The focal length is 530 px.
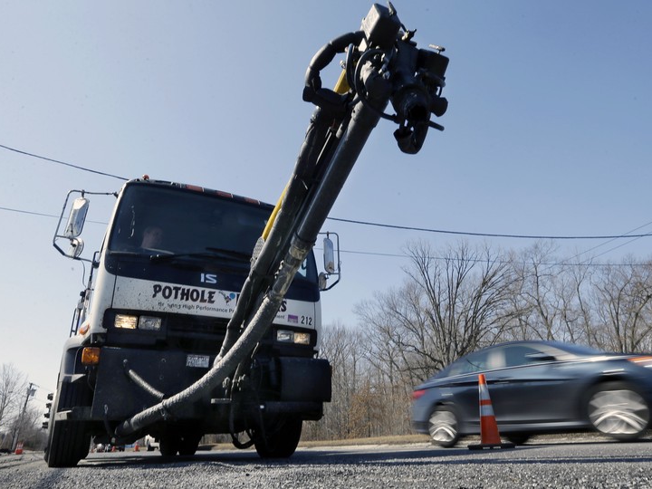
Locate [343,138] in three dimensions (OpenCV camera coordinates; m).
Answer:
(0.10, -0.61, 3.03)

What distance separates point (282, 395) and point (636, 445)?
140 inches

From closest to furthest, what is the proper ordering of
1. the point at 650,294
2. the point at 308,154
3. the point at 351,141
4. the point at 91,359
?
the point at 351,141 < the point at 308,154 < the point at 91,359 < the point at 650,294

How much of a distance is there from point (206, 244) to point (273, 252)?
143 centimetres

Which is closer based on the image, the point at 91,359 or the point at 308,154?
the point at 308,154

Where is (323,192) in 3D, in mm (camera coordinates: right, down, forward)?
(-11, -318, 3239)

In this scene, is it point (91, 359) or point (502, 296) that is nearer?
point (91, 359)

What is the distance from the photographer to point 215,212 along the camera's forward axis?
18.7ft

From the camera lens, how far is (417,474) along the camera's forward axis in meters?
2.90

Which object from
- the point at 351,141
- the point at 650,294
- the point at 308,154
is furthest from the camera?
the point at 650,294

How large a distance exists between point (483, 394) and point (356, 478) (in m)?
4.59

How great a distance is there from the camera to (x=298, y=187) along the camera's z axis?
148 inches

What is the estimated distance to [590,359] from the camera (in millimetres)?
6328

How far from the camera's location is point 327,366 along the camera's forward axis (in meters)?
5.30

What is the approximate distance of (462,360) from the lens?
8103 millimetres

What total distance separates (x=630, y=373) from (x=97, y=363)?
18.0 ft

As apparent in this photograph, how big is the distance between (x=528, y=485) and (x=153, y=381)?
11.0 feet

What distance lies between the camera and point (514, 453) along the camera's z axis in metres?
5.02

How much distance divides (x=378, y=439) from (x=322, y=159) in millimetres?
13198

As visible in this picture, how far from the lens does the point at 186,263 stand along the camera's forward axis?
5.15 metres

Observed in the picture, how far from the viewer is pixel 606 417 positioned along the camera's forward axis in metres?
5.90

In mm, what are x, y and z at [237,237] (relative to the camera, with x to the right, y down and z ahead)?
(-922, -73, 5663)

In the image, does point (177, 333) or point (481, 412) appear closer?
point (177, 333)
